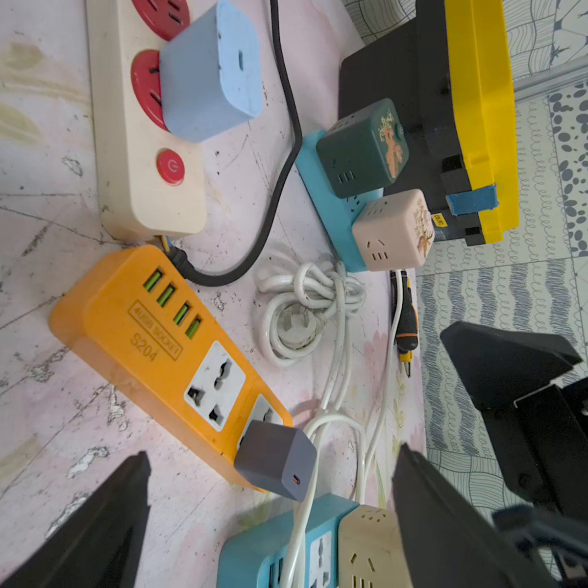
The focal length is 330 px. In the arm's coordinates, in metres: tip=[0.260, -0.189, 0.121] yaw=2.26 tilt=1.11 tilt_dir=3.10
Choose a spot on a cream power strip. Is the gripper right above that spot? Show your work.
Cream power strip: at (151, 176)
Going straight down, the gripper lands at: (95, 437)
Offset right in the image: about -0.007 m (as if seen from straight overhead; perspective puts the point's pixel right of the landing spot)
Offset up in the image: about 0.113 m
Image right, in the arm's axes = (cos(yaw), sin(yaw)) = (cos(2.26), sin(2.26)) = (-0.636, 0.772)
Image up, in the arm's axes = (-sin(yaw), cos(yaw)) = (-0.772, -0.636)
Move = offset right * image right + offset up * image up = -0.007 * (-0.636, 0.772) + 0.113 * (-0.772, -0.636) = (-0.083, -0.077) m
Goal = tip + move = (0.260, -0.189) + (-0.083, -0.077) = (0.177, -0.266) m
Length of the move = sqrt((-0.083)^2 + (-0.077)^2) = 0.113 m
Lined up (within 0.02 m)? 0.113 >= 0.02, so no
